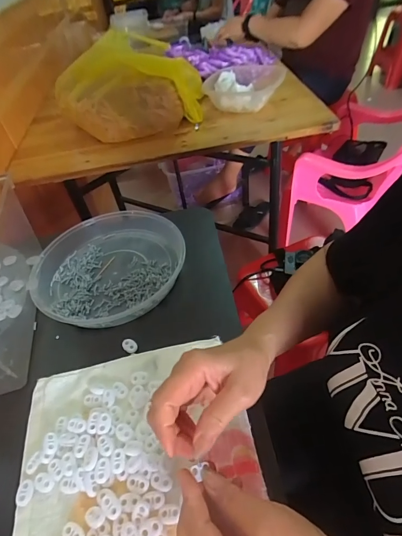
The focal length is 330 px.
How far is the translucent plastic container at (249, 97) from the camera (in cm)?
97.2
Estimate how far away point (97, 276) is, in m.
0.505
